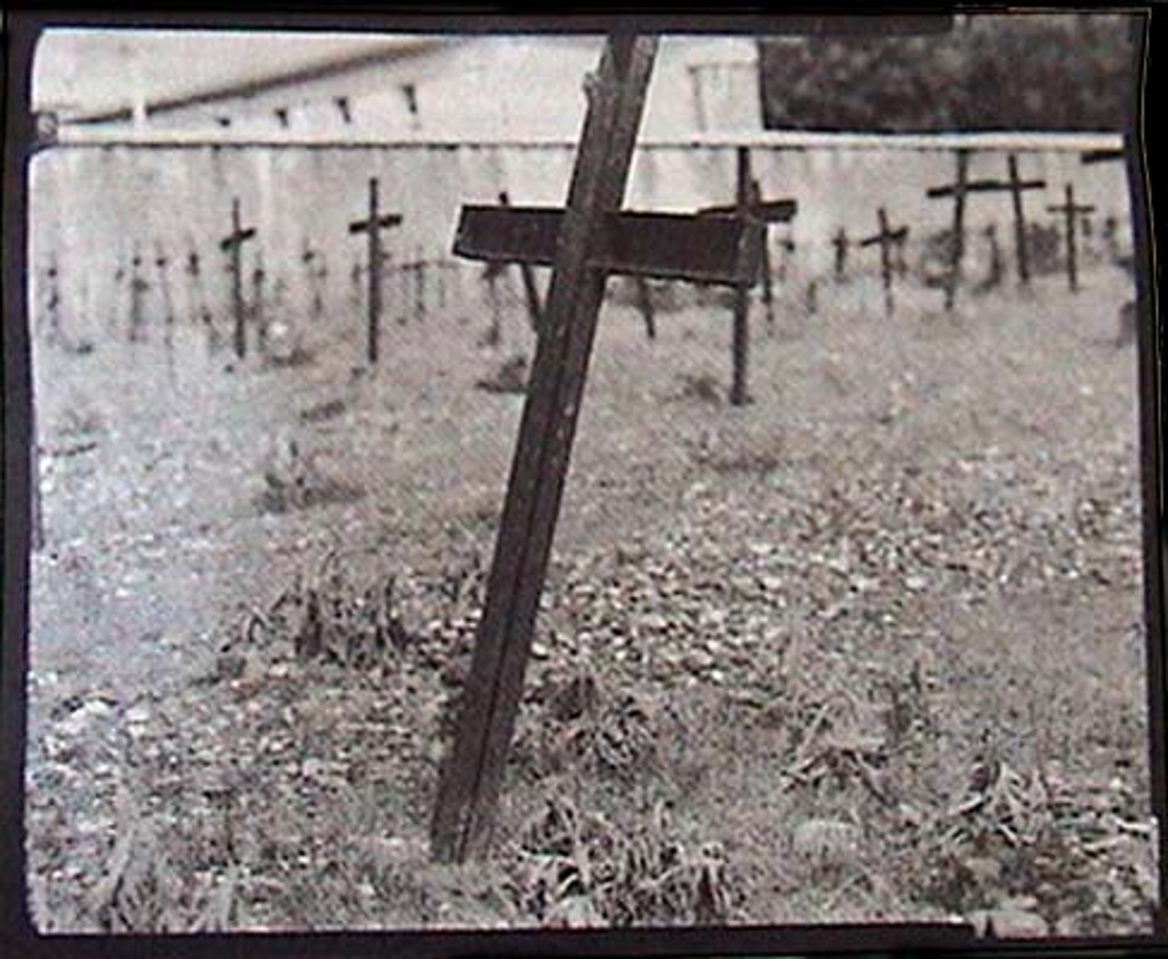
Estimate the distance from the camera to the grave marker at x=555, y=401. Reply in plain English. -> From the lens, the grave marker at x=555, y=401 is about 4.24 metres away.
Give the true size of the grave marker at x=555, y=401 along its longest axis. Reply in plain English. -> The span of the grave marker at x=555, y=401 along its longest direction is 1.15 metres.
